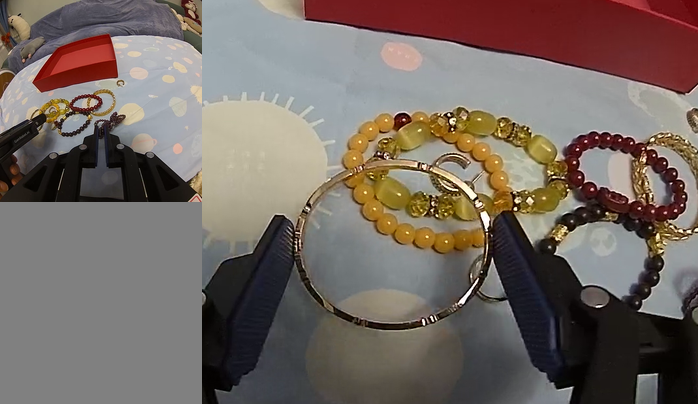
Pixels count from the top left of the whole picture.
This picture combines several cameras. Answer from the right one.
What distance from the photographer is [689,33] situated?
6.92 inches

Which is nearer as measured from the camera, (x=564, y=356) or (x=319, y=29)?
(x=564, y=356)

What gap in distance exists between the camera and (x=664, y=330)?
79mm

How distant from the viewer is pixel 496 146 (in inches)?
6.82

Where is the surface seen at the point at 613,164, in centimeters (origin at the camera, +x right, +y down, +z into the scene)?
(8.1, -1.5, 18.8)

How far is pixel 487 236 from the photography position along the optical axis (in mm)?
138

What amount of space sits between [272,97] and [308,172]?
0.038 metres

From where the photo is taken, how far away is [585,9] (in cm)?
16.6

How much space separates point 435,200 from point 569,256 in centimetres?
6.1

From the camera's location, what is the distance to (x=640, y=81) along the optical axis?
0.215 m

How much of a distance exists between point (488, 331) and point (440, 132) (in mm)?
81

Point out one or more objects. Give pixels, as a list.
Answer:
- thin rose-gold bangle (350, 308)
- dark red bead bracelet (624, 173)

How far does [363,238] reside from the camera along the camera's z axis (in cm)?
14.2

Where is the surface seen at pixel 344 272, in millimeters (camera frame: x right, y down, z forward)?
(-36, 26, 136)

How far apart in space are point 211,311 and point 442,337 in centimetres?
8.3

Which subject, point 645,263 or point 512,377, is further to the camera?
point 645,263

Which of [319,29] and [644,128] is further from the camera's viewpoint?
[644,128]

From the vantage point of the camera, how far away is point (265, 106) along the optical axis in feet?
0.490
